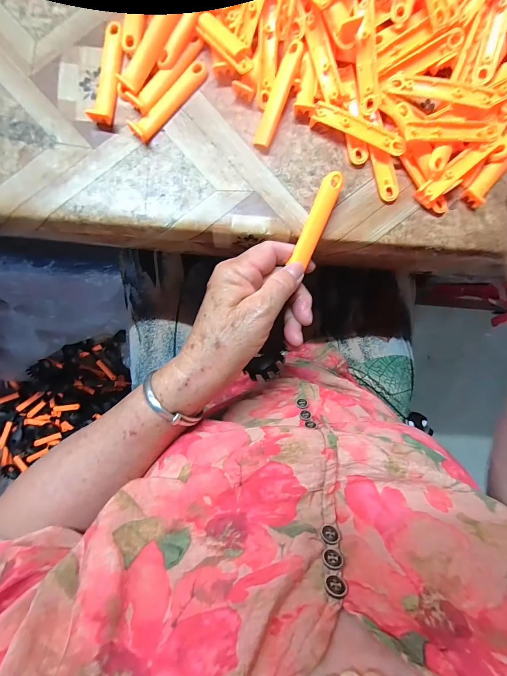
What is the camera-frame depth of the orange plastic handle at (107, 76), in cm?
23.4
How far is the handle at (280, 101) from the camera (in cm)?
23.7
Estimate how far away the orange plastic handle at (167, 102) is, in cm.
23.5
